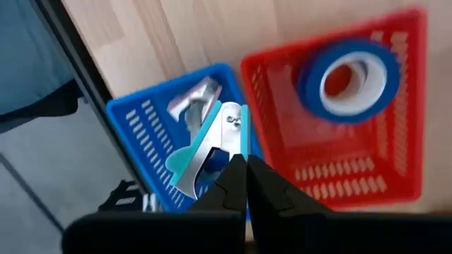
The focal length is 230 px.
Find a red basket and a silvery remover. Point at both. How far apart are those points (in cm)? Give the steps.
Red basket: at (395, 169), depth ≈ 20.8 cm
Silvery remover: at (191, 102), depth ≈ 21.8 cm
Difference in the image plane ≈ 19.9 cm
Depth difference = 21.8 - 20.8 = 1.0 cm
Total distance = √(difference in the image plane² + depth difference²) = √(19.9² + 1.0²) = 19.9 cm
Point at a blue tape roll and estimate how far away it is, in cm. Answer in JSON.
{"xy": [350, 77], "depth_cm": 20.0}
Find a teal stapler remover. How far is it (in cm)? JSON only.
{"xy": [211, 141], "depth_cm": 12.8}
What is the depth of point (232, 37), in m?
0.21
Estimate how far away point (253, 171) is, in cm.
8.6
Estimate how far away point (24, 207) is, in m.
1.80
